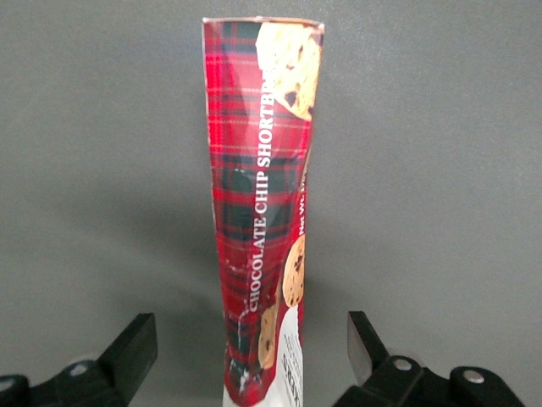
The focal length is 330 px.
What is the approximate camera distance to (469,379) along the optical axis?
93 millimetres

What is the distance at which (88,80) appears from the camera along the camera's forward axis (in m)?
0.193

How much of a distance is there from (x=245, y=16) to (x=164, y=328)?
21.2 centimetres

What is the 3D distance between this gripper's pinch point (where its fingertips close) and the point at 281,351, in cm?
2.8

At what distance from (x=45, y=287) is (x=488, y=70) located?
32.0 cm

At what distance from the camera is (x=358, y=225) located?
220mm

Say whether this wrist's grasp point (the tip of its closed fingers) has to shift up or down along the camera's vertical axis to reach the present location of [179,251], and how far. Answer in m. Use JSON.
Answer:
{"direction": "up", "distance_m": 0.023}

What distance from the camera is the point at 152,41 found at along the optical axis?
0.189 metres

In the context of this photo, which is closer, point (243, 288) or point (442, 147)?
point (243, 288)

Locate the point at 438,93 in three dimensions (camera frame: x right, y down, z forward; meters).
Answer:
(0.100, -0.070, 0.199)

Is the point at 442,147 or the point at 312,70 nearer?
the point at 312,70

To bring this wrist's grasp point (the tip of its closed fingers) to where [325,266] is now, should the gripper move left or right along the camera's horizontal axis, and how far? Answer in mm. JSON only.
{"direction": "right", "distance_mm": 48}

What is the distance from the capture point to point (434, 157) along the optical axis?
209mm

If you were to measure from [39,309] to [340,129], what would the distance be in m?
0.241

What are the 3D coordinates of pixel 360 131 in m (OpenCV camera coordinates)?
(0.054, -0.048, 0.204)

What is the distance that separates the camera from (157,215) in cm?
21.5

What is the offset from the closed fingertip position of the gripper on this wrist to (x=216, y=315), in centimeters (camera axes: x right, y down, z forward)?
(-2.9, 2.4, 7.1)

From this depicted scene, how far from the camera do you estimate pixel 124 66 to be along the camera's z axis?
192 mm

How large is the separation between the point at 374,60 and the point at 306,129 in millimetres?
89

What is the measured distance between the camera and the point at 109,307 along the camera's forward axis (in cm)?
23.1

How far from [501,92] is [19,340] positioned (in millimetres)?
365

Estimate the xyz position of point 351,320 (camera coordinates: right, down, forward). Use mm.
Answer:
(33, 47, 138)

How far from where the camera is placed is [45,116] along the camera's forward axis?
0.198m

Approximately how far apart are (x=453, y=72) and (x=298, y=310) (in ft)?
0.555

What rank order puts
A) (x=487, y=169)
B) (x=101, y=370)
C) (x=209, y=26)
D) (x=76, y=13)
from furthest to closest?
(x=487, y=169)
(x=76, y=13)
(x=209, y=26)
(x=101, y=370)

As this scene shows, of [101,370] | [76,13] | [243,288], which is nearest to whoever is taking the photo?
[101,370]

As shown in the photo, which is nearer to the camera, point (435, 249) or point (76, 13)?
point (76, 13)
